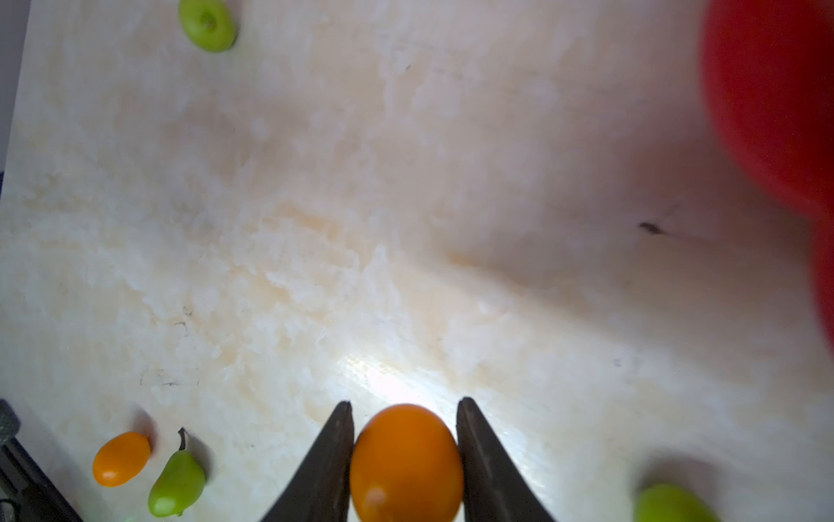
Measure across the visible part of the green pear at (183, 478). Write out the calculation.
True size: about 3.0 cm
Edges: (163, 469), (203, 488)
Size in the image = sqrt((203 - 163)^2 + (488 - 469)^2) = 44 px
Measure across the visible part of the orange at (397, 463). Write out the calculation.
True size: about 3.0 cm
Edges: (351, 463), (461, 463)
Size in the image = 461 - 351 = 110 px
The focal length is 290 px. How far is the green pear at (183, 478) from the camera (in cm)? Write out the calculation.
Distance = focal length * true size / size in the image = 290 * 3.0 / 44 = 19.8 cm
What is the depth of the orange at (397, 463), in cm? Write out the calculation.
Distance = focal length * true size / size in the image = 290 * 3.0 / 110 = 7.9 cm
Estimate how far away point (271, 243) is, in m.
0.196
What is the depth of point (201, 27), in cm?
17.9
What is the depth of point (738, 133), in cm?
7.9
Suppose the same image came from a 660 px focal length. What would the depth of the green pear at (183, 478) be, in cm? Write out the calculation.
Distance = focal length * true size / size in the image = 660 * 3.0 / 44 = 45.0 cm
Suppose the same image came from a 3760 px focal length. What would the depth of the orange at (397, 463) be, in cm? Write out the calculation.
Distance = focal length * true size / size in the image = 3760 * 3.0 / 110 = 102.5 cm
